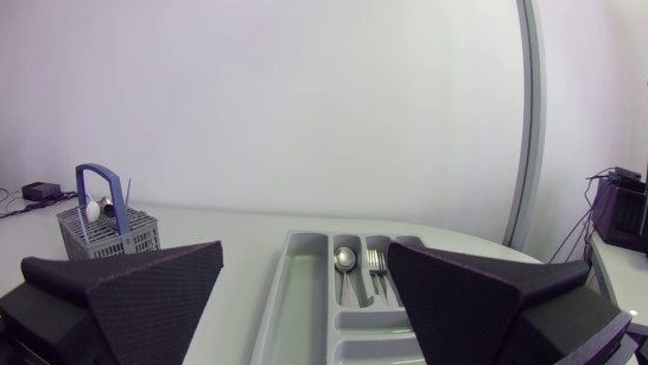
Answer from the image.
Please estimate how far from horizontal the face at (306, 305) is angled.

about 1 degree

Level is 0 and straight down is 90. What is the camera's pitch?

about 13 degrees

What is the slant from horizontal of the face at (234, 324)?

about 0 degrees

